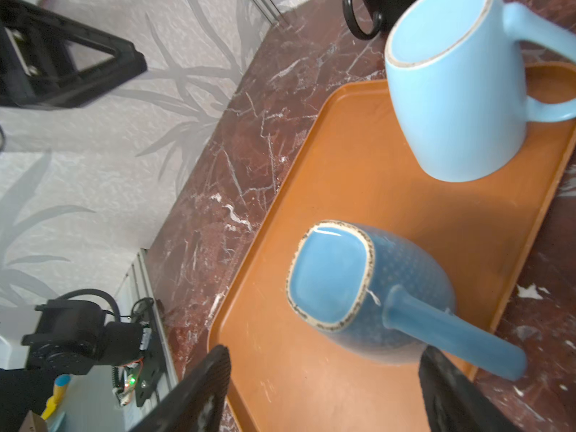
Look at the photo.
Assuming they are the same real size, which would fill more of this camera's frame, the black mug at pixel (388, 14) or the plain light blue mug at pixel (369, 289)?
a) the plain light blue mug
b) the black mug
a)

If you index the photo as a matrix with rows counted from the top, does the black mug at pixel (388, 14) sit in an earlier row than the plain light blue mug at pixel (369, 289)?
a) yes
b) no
a)

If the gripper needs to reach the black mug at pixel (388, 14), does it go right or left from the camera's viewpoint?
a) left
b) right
b)

